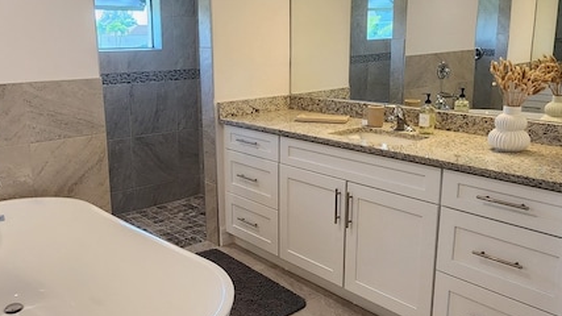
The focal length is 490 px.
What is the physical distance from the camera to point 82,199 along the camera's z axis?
263cm

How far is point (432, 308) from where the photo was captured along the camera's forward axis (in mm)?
2188

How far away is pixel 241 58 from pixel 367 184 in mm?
1279

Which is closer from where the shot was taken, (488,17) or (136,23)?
(488,17)

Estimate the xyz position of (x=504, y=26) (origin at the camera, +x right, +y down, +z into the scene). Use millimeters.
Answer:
(1058, -625, 2453)

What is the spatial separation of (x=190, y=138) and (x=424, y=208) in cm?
256

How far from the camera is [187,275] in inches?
69.9

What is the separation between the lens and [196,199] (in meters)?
4.34

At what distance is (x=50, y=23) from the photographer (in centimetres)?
235

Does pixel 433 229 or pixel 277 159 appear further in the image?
pixel 277 159

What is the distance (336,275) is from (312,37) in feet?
5.24

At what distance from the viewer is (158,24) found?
3844mm

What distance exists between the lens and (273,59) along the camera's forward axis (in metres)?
3.31

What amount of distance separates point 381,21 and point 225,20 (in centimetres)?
93

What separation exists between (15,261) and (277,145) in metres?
1.45

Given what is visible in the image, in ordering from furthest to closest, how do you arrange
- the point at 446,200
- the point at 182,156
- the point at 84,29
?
1. the point at 182,156
2. the point at 84,29
3. the point at 446,200

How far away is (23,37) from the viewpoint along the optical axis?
2.27 m

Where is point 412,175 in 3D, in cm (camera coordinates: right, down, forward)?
(55, 7, 215)

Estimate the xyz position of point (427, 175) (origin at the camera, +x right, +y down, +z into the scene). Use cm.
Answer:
(60, 7, 210)

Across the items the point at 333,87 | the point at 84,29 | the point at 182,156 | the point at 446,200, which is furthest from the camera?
the point at 182,156

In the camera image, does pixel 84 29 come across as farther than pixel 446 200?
Yes

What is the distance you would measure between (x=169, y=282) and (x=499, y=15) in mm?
1971

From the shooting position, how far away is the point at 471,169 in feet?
6.41
